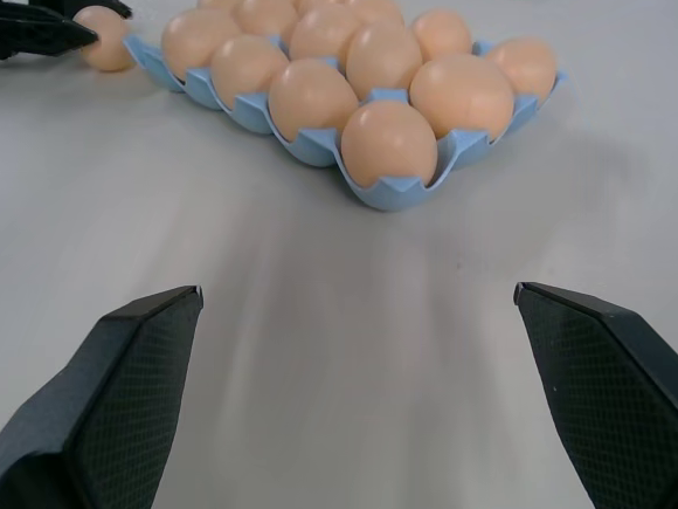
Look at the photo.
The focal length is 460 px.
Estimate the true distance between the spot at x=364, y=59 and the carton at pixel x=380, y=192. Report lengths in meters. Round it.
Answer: 0.08 meters
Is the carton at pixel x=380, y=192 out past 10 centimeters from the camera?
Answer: yes
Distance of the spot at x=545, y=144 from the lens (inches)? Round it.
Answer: 10 inches
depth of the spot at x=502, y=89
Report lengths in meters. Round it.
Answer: 0.21 meters
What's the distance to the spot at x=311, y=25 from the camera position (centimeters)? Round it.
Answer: 26 centimeters
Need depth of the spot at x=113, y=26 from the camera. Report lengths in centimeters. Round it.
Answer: 31 centimeters
